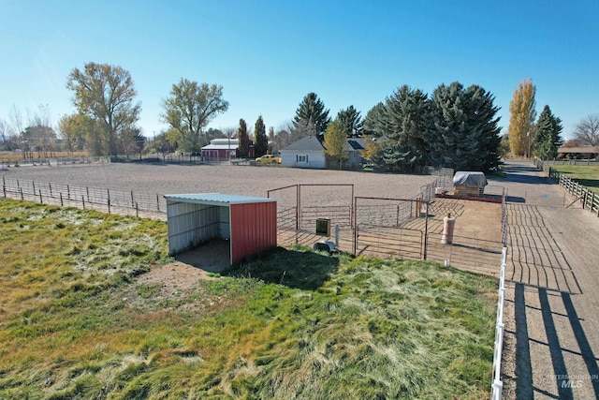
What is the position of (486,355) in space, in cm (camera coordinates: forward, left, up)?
(573, -310, -258)

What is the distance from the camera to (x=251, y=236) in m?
11.4

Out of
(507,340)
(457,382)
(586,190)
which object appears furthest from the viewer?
(586,190)

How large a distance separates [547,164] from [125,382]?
2789 inches

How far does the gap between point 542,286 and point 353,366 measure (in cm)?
628

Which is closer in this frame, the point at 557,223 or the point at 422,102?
the point at 557,223

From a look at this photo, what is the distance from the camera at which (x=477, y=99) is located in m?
42.5

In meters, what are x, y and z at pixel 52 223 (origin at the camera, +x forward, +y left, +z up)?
(15.81, 11.30, -1.07)

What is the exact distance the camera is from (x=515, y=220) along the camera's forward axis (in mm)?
17328

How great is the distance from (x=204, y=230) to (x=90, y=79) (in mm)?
67176

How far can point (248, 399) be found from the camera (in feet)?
16.0

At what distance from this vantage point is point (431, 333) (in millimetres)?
6422

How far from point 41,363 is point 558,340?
9048 millimetres

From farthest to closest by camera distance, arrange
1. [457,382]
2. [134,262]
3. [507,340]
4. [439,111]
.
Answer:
[439,111] > [134,262] > [507,340] > [457,382]

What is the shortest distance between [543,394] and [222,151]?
70892 mm

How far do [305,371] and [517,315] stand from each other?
489 cm

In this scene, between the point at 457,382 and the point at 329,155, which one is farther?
the point at 329,155

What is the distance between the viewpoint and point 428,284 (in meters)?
8.73

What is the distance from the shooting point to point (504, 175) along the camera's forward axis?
42.2 meters

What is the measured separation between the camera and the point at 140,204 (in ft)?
67.6

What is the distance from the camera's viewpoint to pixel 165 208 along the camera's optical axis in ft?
65.0

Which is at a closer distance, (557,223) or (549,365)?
(549,365)

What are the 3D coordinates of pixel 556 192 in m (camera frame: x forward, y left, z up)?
(28.06, -20.90, 0.61)
